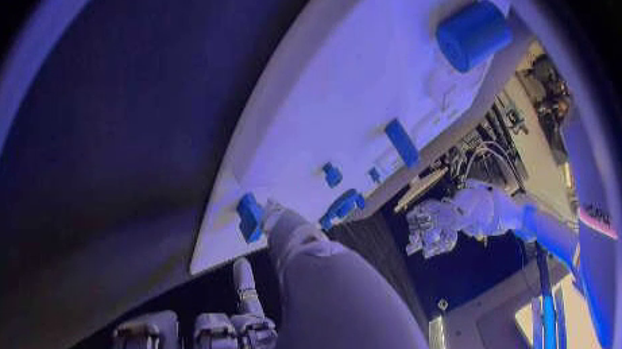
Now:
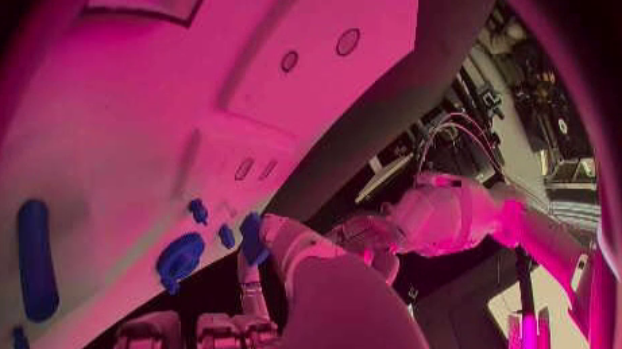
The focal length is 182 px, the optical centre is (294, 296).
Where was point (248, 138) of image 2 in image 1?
hidden
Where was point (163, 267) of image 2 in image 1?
[341, 206]
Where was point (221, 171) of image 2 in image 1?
[393, 160]
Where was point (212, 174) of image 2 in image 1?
[392, 159]
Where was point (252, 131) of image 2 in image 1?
hidden
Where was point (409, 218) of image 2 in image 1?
[464, 206]
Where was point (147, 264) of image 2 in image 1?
[334, 200]
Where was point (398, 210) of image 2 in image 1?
[458, 202]
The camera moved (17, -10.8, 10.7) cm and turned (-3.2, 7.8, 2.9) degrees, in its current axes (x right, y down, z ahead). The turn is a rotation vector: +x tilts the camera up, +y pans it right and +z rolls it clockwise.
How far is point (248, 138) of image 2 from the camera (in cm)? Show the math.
Same point in image 1: hidden, so can't triangulate
Depth ~ 11.5 cm
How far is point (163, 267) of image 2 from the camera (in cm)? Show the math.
Same point in image 1: (341, 206)
Lens distortion: too large to triangulate
Depth ~ 16.3 cm
